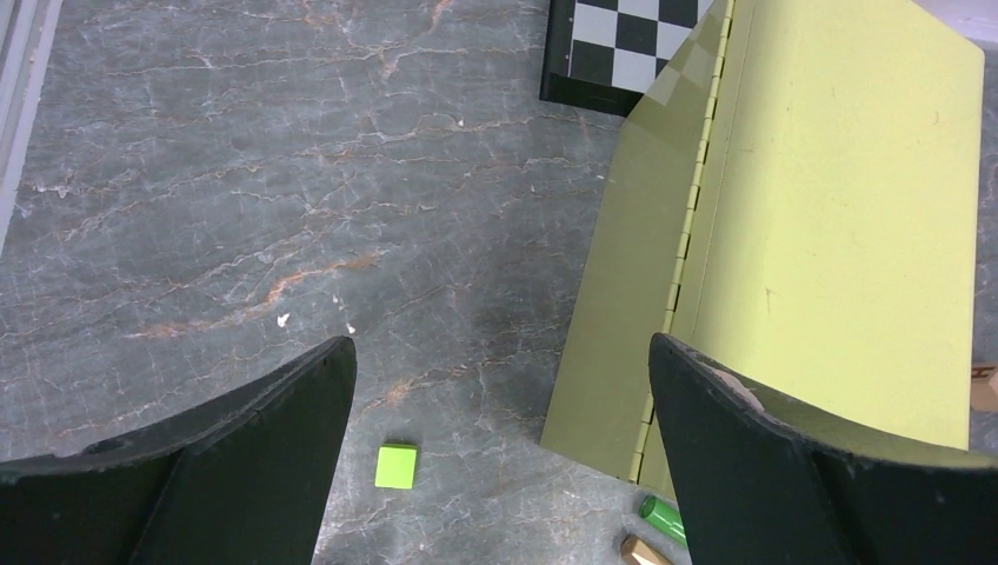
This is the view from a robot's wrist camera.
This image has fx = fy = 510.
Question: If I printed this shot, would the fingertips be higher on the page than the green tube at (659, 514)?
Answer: Yes.

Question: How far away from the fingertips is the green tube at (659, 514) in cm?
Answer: Roughly 27.9 centimeters.

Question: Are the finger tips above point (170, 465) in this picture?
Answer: Yes.

